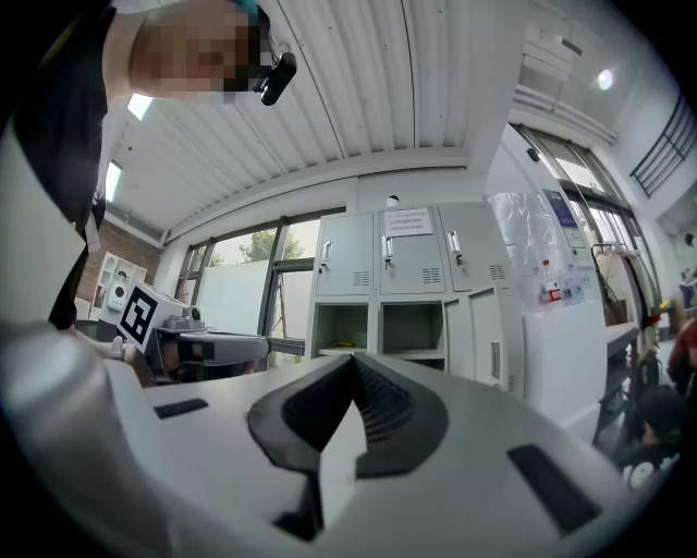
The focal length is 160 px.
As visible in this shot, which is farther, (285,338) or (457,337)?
(285,338)

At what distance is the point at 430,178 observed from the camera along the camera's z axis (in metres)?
1.35

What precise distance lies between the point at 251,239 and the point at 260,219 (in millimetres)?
368

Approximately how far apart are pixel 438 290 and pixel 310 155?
1.83m

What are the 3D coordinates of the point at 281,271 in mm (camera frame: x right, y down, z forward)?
(-820, -35, 1834)

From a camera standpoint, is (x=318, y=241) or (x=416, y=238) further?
(x=318, y=241)

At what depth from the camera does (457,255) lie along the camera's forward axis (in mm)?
601

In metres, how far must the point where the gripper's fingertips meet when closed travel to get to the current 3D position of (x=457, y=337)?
0.55

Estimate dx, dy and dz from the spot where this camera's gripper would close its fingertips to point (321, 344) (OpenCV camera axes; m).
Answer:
(-0.137, 0.283, 0.642)

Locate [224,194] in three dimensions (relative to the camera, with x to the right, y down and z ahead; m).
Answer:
(-1.925, -1.220, 1.990)

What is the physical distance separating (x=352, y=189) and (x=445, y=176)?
923 mm

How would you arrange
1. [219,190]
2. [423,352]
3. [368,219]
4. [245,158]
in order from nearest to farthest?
[423,352] < [368,219] < [245,158] < [219,190]

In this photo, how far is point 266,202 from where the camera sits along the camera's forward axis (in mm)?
1890

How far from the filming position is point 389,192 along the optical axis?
1422 millimetres

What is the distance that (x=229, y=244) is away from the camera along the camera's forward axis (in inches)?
97.36

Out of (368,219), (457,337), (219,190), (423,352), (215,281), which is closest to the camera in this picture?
(457,337)

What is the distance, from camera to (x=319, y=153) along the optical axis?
1.51 m

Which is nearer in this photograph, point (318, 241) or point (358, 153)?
point (318, 241)

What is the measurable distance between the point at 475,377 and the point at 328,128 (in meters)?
1.99

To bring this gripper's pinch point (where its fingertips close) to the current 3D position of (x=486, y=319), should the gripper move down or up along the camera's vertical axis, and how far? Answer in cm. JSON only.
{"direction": "down", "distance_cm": 7.3}

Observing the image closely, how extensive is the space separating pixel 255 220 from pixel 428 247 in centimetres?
244.5

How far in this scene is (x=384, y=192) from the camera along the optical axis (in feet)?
4.70

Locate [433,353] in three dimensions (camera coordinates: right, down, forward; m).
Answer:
(0.342, 0.328, 0.607)

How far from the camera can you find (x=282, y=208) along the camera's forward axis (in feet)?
6.42

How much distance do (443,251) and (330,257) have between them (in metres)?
0.51

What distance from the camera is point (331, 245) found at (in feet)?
2.64

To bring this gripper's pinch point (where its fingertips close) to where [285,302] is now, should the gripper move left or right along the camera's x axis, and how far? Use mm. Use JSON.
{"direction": "left", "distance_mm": 744}
